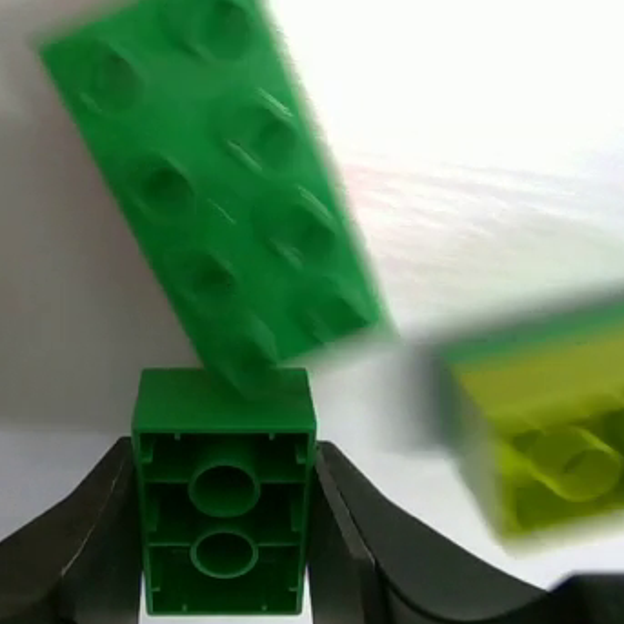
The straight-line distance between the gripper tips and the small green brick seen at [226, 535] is 1.7 centimeters.
